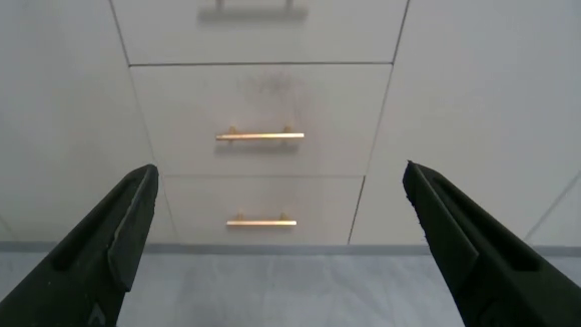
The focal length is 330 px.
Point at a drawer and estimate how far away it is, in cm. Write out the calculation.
Pixel: (247, 30)
Endpoints: (121, 32), (398, 32)
Apparent size = 398 - 121 = 277 px
Actual size ≈ 39.3 cm
Depth = focal length · actual size / apparent size = 330 · 39.3 / 277 = 46.8 cm
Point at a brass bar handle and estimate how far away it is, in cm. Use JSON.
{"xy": [283, 221], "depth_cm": 74.5}
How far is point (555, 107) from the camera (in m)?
0.543
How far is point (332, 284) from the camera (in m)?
0.782
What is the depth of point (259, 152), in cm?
62.0
